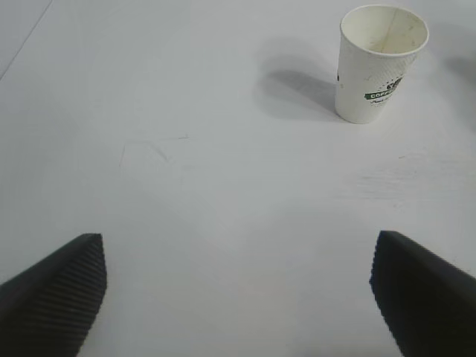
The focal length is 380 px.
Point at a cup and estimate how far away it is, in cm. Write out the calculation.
Location: (384, 37)
Opposite edges: (341, 41), (400, 80)
Size in the image = √((400 - 341)² + (80 - 41)²) = 71 px
True size ≈ 7.1 cm
Depth = focal length × true size / size in the image = 380 × 7.1 / 71 = 38.0 cm
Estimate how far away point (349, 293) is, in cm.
33.6
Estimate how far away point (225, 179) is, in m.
0.40
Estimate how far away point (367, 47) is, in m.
0.42
